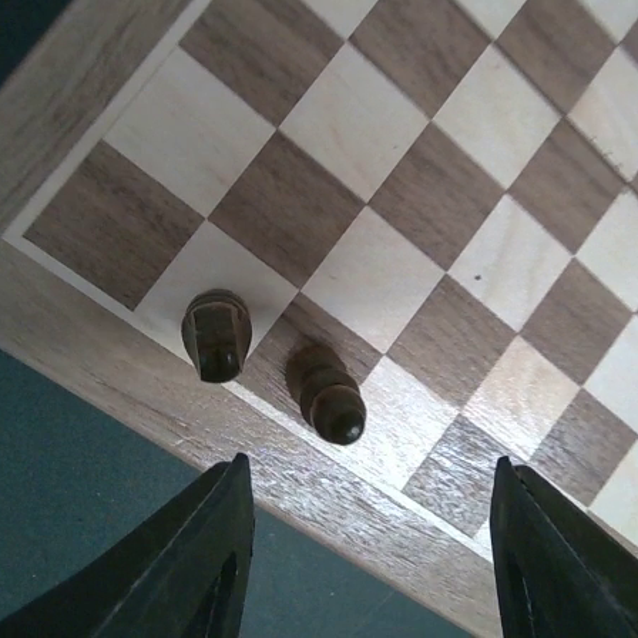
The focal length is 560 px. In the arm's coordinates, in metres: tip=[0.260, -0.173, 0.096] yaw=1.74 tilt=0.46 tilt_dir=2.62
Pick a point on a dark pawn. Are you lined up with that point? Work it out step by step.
Dark pawn: pixel (326, 392)
Where the gripper would land: (342, 447)
Error right in the picture ≈ -0.001 m
Error up in the picture ≈ 0.009 m
Picture right, in the arm's axes = (cos(yaw), sin(yaw)) = (cos(1.74), sin(1.74)) = (-0.168, 0.986)
Picture up, in the arm's axes = (-sin(yaw), cos(yaw)) = (-0.986, -0.168)
Move = error right × picture right + error up × picture up = -0.001 × (-0.168, 0.986) + 0.009 × (-0.986, -0.168) = (-0.009, -0.002) m
Target = tip + move = (0.260, -0.173) + (-0.009, -0.002) = (0.251, -0.175) m
Length of the move = √((-0.009)² + (-0.002)²) = 0.009 m
Lined up (within 0.02 m)? 0.009 < 0.02, so yes
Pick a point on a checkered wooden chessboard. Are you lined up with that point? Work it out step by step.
Checkered wooden chessboard: pixel (521, 178)
Where the gripper would land: (342, 447)
Error right in the picture ≈ 0.063 m
Error up in the picture ≈ 0.062 m
Picture right, in the arm's axes = (cos(yaw), sin(yaw)) = (cos(1.74), sin(1.74)) = (-0.168, 0.986)
Picture up, in the arm's axes = (-sin(yaw), cos(yaw)) = (-0.986, -0.168)
Move = error right × picture right + error up × picture up = 0.063 × (-0.168, 0.986) + 0.062 × (-0.986, -0.168) = (-0.072, 0.052) m
Target = tip + move = (0.260, -0.173) + (-0.072, 0.052) = (0.188, -0.121) m
Length of the move = √((-0.072)² + 0.052²) = 0.089 m
Lined up (within 0.02 m)? 0.089 ≥ 0.02, so no
